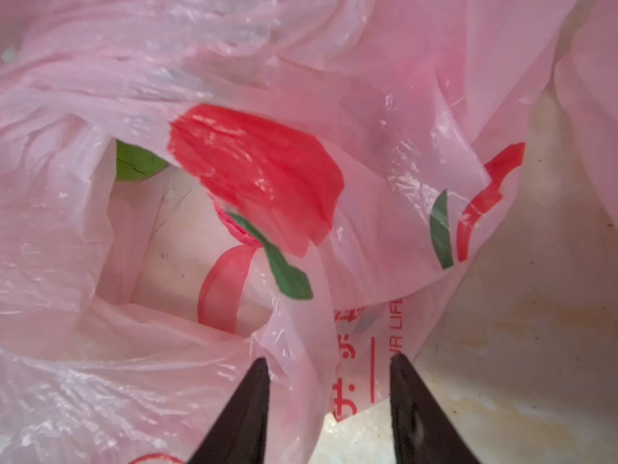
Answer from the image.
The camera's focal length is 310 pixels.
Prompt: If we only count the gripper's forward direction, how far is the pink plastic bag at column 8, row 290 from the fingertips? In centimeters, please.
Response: 2.1 centimeters

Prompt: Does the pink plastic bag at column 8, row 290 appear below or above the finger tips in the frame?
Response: above

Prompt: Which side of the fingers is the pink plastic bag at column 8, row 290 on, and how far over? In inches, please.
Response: 4.3 inches left

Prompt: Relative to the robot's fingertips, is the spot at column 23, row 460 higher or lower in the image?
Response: lower

